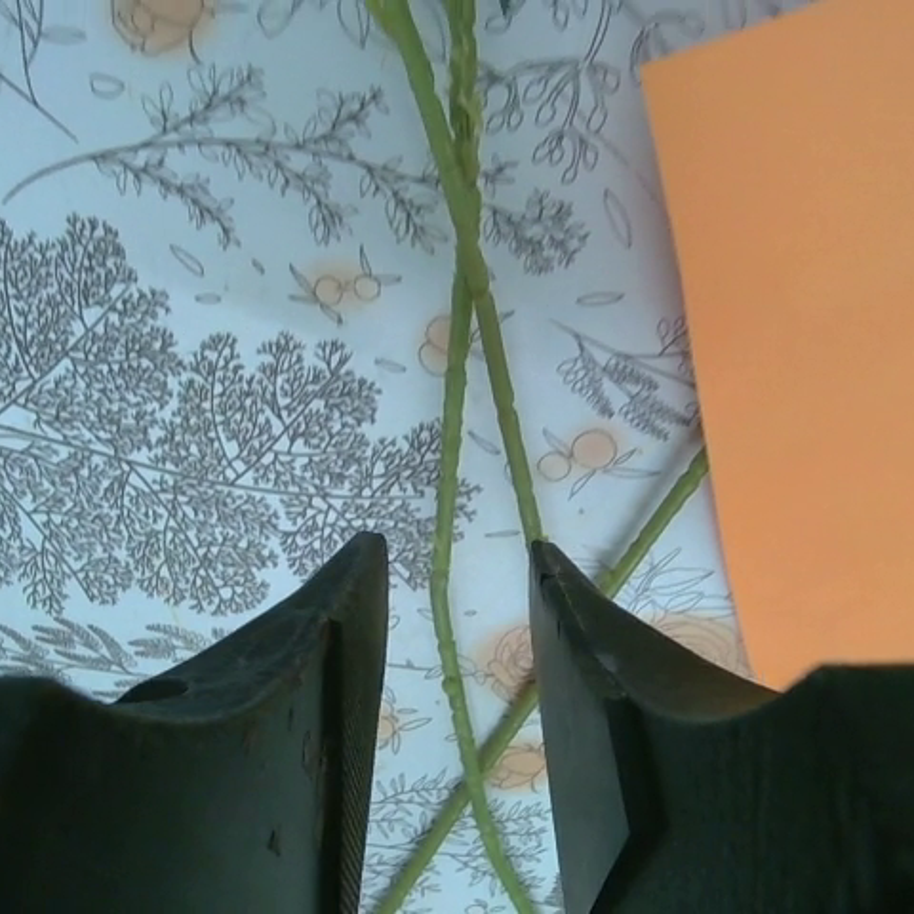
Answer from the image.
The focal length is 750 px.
Please estimate how far the orange paper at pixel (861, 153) lies ahead of the gripper tips along its pointing axis. Use a full sentence.
Answer:
In the gripper's forward direction, the gap from the tips to the orange paper measures 0.079 m.
From the tips of the fingers, how far is it to the green stem at pixel (688, 484)? Use a full sentence.
Answer:
The distance from the fingertips to the green stem at pixel (688, 484) is 0.078 m.
How far does the orange paper sit to either side of the jaws? Use a full sentence.
Answer:
The left-right offset of the orange paper with respect to the end effector is 0.091 m right.
